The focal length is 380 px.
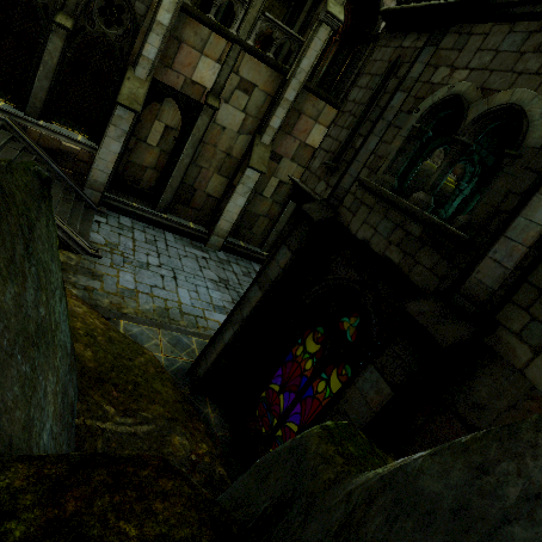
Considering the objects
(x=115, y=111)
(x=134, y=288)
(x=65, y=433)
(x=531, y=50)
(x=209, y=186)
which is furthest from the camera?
(x=209, y=186)

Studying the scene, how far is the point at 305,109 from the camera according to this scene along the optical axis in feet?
57.3

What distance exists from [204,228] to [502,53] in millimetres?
14702

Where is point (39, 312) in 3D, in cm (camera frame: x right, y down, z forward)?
(-215, 37, 341)

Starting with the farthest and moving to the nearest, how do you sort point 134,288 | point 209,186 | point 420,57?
point 209,186, point 134,288, point 420,57

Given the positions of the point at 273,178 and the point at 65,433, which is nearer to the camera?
the point at 65,433

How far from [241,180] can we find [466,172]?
29.9 ft

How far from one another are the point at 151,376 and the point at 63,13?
13103mm

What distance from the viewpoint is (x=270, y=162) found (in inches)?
719

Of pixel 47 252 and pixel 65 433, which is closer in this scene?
pixel 47 252

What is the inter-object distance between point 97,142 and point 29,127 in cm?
249

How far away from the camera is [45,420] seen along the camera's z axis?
3501mm

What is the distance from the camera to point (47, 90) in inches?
523

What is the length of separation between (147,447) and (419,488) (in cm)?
622

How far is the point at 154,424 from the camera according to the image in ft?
24.1

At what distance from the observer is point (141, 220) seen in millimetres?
16703

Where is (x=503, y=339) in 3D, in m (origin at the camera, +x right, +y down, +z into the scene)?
(2.66, 0.76, 4.76)

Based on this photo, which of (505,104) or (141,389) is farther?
(141,389)

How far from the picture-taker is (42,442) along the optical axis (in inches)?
131

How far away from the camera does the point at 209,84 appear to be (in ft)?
50.7

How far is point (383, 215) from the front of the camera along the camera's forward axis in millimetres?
6825

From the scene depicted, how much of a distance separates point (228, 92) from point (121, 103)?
471 cm

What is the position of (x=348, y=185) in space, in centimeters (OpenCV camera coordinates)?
(154, -178, 788)
